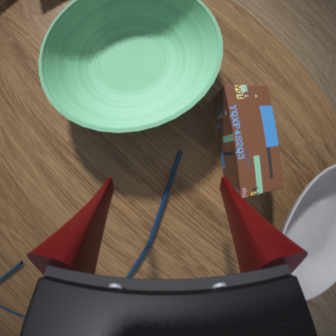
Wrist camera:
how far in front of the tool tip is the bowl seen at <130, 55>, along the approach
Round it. 10 cm
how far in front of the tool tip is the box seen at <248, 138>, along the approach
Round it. 3 cm
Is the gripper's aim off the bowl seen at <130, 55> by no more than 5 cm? No
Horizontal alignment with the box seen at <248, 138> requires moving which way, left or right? Right
